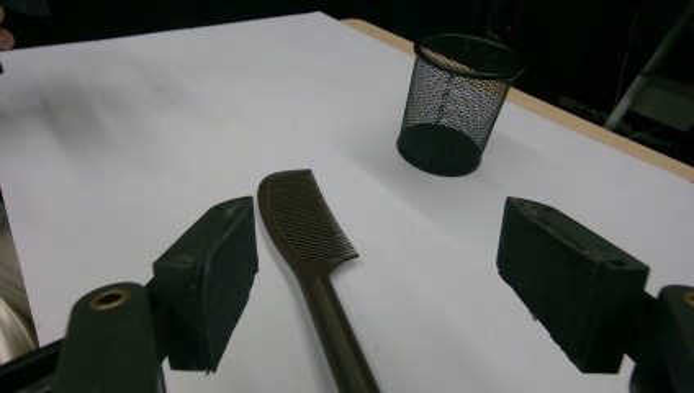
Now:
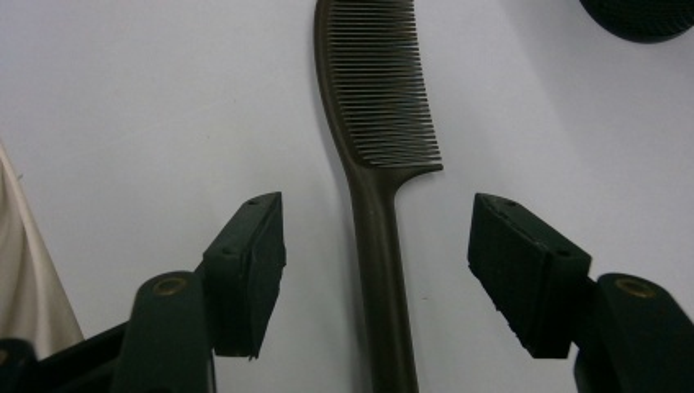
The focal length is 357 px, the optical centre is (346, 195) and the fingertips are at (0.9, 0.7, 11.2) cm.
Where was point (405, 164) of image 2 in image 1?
[332, 256]
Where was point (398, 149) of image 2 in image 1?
[326, 250]
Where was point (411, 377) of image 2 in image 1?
out of view
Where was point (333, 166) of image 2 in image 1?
[284, 273]
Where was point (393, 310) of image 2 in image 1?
[349, 350]
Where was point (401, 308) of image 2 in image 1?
[355, 348]
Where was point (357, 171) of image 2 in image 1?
[300, 265]
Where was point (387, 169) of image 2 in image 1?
[320, 260]
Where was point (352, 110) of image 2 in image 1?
[290, 234]
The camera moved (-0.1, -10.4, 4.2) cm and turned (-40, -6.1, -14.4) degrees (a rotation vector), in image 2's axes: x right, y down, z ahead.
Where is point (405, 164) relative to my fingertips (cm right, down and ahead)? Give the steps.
Same point in image 1: (332, 256)
Lens distortion: small
Corrected for the turn = (332, 256) rotated by (40, 6.1, 14.4) degrees = (391, -12)
Disparity in y = -12 - 164 = -176 px
Pixels from centre = -12 - 195 = -207 px
Depth = (focal length · move down - pixels from centre · move ahead) / disparity = (357 · (-10.4) - (-207) · 4.2) / (-176) = (-3712.8 - (-869.4)) / (-176) = -2843.4 / (-176) = 16.2 cm
Right of the camera = (x - centre x) · depth / focal length = (405 - 346) · 16.2 / 357 = 2.7 cm
Down from the camera = (y - centre y) · depth / focal length = (164 - 195) · 16.2 / 357 = -1.4 cm
From the fingertips = (right, down, depth) - fingertips = (2.7, -1.4, 16.2) - (0.9, 0.7, 11.2) = (1.8, -2.1, 5.0) cm
Would the fingertips close on that exact spot? no
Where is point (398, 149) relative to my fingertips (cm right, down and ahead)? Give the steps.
Same point in image 1: (326, 250)
Lens distortion: small
Corrected for the turn = (326, 250) rotated by (40, 6.1, 14.4) degrees = (386, -21)
Disparity in y = -21 - 149 = -170 px
Pixels from centre = -21 - 195 = -216 px
Depth = (focal length · move down - pixels from centre · move ahead) / disparity = (357 · (-10.4) - (-216) · 4.2) / (-170) = (-3712.8 - (-907.2)) / (-170) = -2805.6 / (-170) = 16.5 cm
Right of the camera = (x - centre x) · depth / focal length = (398 - 346) · 16.5 / 357 = 2.4 cm
Down from the camera = (y - centre y) · depth / focal length = (149 - 195) · 16.5 / 357 = -2.1 cm
From the fingertips = (right, down, depth) - fingertips = (2.4, -2.1, 16.5) - (0.9, 0.7, 11.2) = (1.5, -2.8, 5.3) cm
Would the fingertips close on that exact spot? no
